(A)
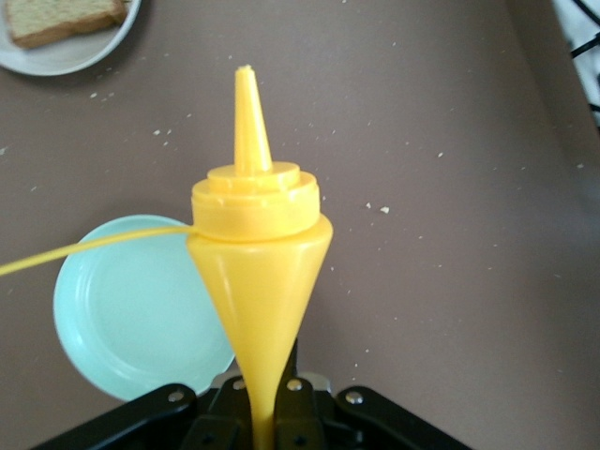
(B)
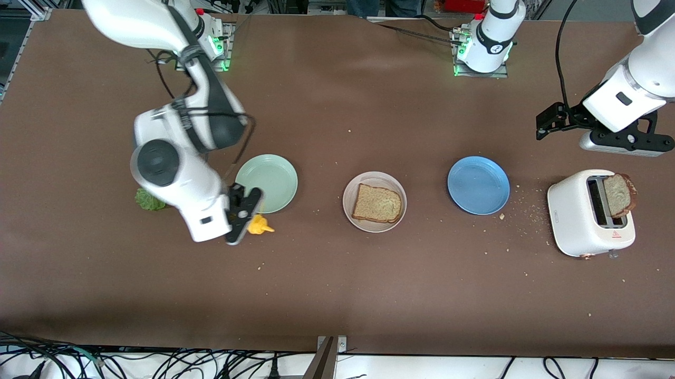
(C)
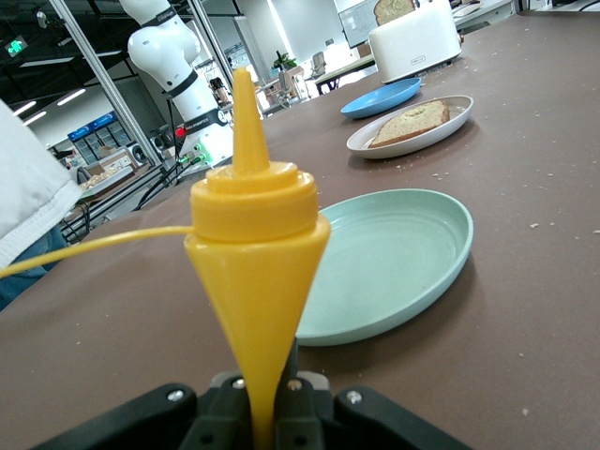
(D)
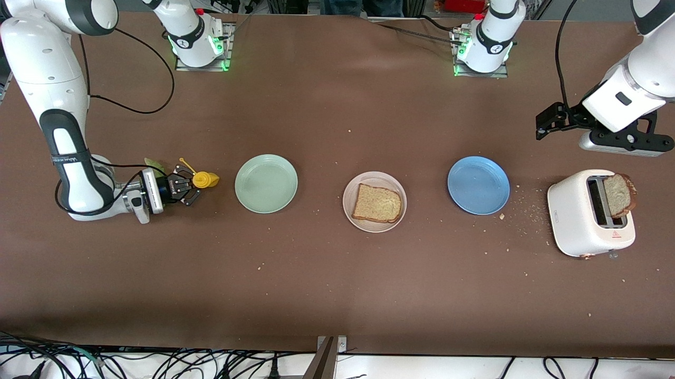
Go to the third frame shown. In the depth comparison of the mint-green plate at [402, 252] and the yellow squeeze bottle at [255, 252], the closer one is the yellow squeeze bottle.
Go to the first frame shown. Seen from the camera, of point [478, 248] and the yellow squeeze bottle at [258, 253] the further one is point [478, 248].
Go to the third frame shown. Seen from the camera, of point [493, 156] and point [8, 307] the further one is point [8, 307].
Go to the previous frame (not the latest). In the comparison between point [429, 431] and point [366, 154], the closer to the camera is point [429, 431].
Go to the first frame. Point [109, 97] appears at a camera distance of 373 mm.
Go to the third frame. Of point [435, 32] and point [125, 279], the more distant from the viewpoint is point [435, 32].
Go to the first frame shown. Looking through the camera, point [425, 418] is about 388 mm away.
